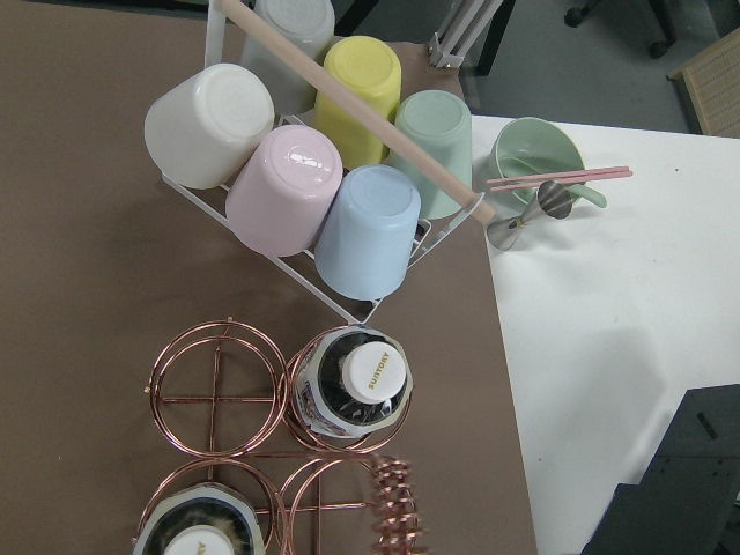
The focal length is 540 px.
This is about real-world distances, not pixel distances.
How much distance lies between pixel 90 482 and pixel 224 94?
0.30m

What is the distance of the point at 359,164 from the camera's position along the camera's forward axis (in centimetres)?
44.9

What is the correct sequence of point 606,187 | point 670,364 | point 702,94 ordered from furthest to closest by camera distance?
point 702,94
point 606,187
point 670,364

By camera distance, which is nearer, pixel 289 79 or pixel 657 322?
pixel 289 79

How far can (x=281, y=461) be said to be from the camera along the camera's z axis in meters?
0.45

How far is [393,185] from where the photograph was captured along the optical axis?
0.37 metres

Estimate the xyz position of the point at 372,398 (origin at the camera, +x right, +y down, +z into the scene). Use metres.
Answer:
(0.001, 0.058, 0.265)

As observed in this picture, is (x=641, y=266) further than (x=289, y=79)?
Yes

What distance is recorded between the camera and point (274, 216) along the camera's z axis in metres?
0.37

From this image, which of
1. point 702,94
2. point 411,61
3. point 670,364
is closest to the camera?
point 411,61

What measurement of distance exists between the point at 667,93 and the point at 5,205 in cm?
240.4

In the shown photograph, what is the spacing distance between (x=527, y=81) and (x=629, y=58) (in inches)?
21.60

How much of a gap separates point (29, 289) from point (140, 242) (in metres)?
0.09

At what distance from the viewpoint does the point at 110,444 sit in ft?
1.36

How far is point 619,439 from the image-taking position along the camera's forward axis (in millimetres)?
669

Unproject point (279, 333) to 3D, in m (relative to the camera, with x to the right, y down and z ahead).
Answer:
(-0.081, 0.047, 0.478)

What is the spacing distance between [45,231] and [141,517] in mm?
241

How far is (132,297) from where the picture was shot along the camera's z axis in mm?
449

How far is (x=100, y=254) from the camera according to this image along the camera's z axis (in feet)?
1.48

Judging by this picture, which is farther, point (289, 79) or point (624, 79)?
point (624, 79)

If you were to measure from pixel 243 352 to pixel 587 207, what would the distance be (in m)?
0.54

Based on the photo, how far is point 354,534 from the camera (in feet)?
1.48

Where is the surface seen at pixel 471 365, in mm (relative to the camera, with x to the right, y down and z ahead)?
(98, 83, 524)
